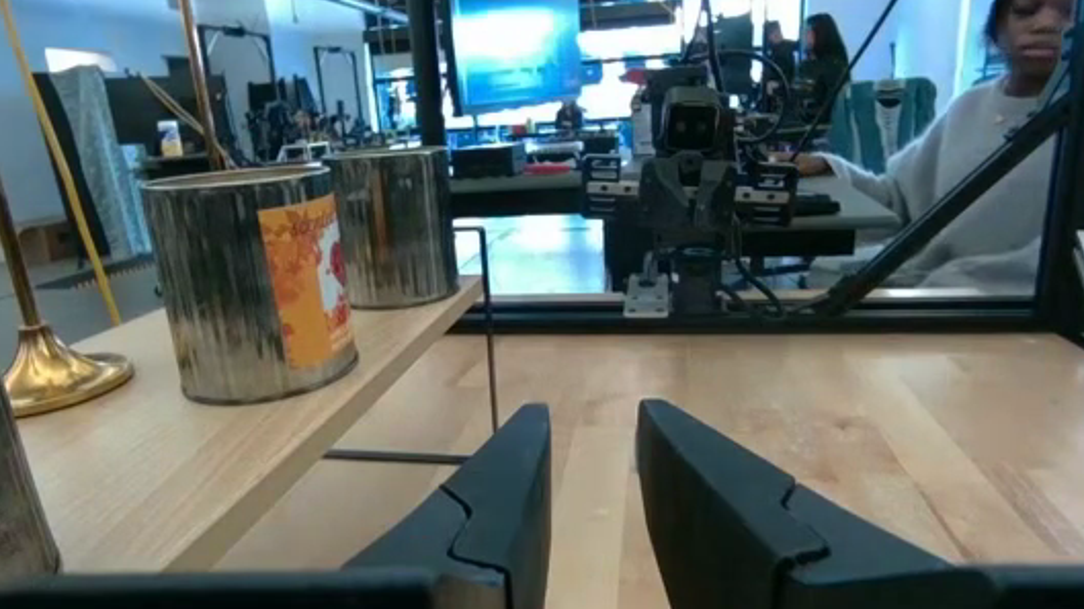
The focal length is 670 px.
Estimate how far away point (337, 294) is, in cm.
28.5
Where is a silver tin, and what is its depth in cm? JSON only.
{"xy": [240, 339], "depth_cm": 26.0}
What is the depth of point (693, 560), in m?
0.080
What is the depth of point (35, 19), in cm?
455.3
